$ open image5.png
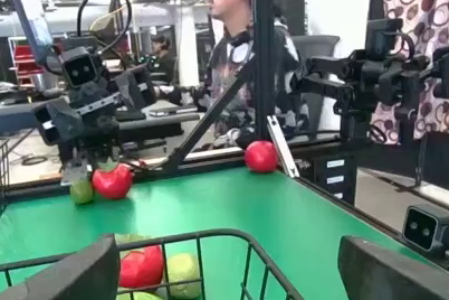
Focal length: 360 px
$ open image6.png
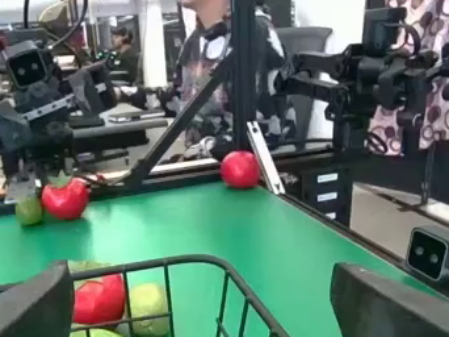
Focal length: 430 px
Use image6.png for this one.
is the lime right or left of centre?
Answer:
left
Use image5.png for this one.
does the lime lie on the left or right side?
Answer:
left
